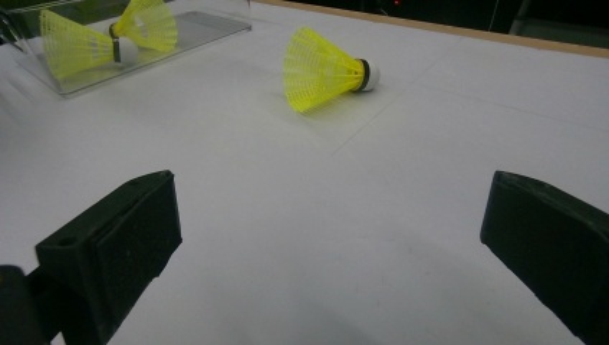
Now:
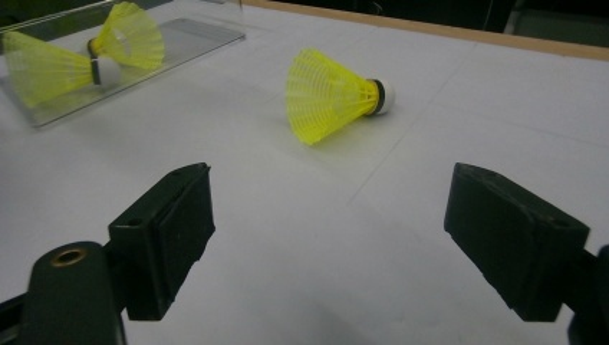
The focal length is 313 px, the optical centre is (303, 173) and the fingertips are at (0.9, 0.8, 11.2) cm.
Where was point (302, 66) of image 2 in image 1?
[297, 45]
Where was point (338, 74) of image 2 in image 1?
[327, 50]
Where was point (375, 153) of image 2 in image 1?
[358, 120]
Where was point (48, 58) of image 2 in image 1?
[75, 35]
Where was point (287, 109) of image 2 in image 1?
[284, 85]
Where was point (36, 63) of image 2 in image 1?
[65, 40]
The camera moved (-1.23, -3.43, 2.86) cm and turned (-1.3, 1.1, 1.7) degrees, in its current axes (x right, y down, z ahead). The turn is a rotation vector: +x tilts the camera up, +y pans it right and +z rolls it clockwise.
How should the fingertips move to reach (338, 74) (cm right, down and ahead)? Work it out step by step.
In image 1: (327, 50)
Lens distortion: small
Corrected for the turn = (327, 50) rotated by (1.3, -1.1, -1.7) degrees = (317, 41)
Shift in y = 41 - 74 = -33 px
Pixels from centre = 41 - 173 = -132 px
Depth = (focal length * move down - pixels from centre * move ahead) / shift = (313 * (-3.43) - (-132) * 2.86) / (-33) = (-1073.59 - (-377.52)) / (-33) = -696.07 / (-33) = 21.1 cm
Right of the camera = (x - centre x) * depth / focal length = (338 - 303) * 21.1 / 313 = 2.4 cm
Down from the camera = (y - centre y) * depth / focal length = (74 - 173) * 21.1 / 313 = -6.7 cm
Offset = (right, down, depth) - fingertips = (2.4, -6.7, 21.1) - (0.9, 0.8, 11.2) = (1.5, -7.5, 9.9) cm
Would the fingertips close on that exact spot? no
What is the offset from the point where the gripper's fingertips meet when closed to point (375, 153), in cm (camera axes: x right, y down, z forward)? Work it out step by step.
In image 1: (358, 120)
Lens distortion: small
Corrected for the turn = (358, 120) rotated by (1.3, -1.1, -1.7) degrees = (350, 111)
Shift in y = 111 - 153 = -42 px
Pixels from centre = 111 - 173 = -62 px
Depth = (focal length * move down - pixels from centre * move ahead) / shift = (313 * (-3.43) - (-62) * 2.86) / (-42) = (-1073.59 - (-177.32)) / (-42) = -896.27 / (-42) = 21.3 cm
Right of the camera = (x - centre x) * depth / focal length = (375 - 303) * 21.3 / 313 = 4.9 cm
Down from the camera = (y - centre y) * depth / focal length = (153 - 173) * 21.3 / 313 = -1.4 cm
Offset = (right, down, depth) - fingertips = (4.9, -1.4, 21.3) - (0.9, 0.8, 11.2) = (4.0, -2.2, 10.1) cm
Would the fingertips close on that exact spot? no
